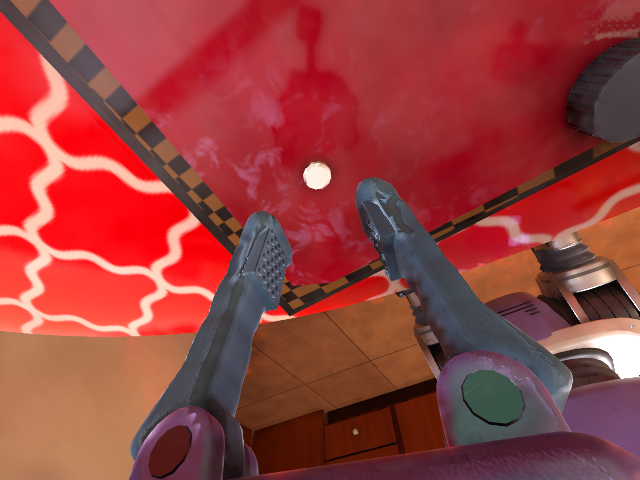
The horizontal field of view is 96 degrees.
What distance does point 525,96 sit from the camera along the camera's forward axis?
164mm

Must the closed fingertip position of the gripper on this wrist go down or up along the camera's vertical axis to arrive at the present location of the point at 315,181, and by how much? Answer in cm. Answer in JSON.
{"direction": "up", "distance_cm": 2.9}

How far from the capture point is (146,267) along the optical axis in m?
0.233

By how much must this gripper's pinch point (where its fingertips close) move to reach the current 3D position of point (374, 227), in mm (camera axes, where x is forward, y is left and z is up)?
(-33, -19, -4)

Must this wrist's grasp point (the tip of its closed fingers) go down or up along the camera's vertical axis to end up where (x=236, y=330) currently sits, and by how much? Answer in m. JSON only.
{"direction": "down", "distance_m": 0.037}

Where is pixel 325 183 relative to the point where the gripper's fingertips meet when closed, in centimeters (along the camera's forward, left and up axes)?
(4.9, -0.3, 2.8)

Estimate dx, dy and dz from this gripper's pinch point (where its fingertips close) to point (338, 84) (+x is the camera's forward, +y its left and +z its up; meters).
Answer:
(0.022, -0.009, 0.077)

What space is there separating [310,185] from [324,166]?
0.015 metres

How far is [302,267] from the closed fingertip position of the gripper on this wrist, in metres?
0.104

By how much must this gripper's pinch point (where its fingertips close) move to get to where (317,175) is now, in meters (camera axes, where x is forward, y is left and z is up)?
(0.046, 0.002, 0.033)

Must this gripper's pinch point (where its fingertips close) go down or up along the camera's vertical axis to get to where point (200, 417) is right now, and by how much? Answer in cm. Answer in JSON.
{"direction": "down", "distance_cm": 4.7}

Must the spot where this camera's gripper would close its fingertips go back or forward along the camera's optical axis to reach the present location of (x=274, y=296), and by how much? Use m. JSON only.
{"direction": "back", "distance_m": 0.023}

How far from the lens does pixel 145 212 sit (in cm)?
20.3

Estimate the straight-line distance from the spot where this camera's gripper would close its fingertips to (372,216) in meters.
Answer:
0.034

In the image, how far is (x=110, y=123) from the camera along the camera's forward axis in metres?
0.167

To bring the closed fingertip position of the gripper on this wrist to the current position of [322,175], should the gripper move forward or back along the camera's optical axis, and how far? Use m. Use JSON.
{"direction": "forward", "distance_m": 0.046}

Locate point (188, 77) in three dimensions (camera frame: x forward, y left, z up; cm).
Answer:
(15.3, 7.0, 8.7)

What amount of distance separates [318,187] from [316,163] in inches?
0.62

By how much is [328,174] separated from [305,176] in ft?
0.048

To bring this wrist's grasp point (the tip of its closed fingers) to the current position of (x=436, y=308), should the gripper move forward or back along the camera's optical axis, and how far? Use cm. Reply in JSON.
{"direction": "back", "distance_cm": 6.4}
